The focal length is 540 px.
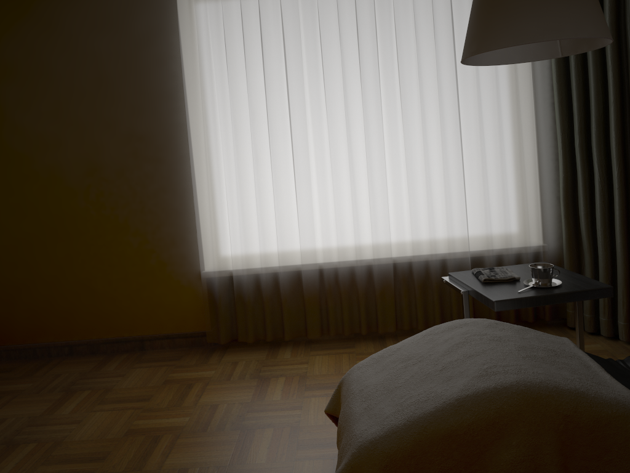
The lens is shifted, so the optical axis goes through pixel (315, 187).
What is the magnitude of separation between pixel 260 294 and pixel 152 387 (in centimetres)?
80

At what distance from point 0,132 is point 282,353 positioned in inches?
87.1

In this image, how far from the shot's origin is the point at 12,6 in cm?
332

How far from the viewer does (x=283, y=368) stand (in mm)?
2957

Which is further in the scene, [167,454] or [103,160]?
[103,160]

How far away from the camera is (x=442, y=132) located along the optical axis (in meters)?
3.15

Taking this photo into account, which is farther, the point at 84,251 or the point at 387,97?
the point at 84,251

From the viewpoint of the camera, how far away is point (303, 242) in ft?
10.6

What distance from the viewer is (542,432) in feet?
4.56

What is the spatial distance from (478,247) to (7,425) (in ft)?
8.65

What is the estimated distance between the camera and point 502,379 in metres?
1.46

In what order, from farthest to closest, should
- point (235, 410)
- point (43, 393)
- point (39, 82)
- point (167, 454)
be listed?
point (39, 82) → point (43, 393) → point (235, 410) → point (167, 454)

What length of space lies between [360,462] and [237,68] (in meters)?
2.36

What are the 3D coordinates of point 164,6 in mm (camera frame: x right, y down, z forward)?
(-909, -1093, 3283)

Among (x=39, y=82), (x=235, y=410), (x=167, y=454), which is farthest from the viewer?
(x=39, y=82)

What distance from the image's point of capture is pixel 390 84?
317cm

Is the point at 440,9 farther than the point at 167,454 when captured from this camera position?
Yes

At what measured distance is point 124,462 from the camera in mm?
2161

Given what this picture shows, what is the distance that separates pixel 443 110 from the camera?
10.3 ft

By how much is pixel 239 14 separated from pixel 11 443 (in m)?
2.46

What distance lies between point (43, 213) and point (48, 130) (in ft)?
1.70

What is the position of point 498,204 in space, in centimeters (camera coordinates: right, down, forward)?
(109, 10, 321)

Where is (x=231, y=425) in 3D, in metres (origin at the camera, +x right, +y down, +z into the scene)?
(-0.37, 1.04, 2.38)
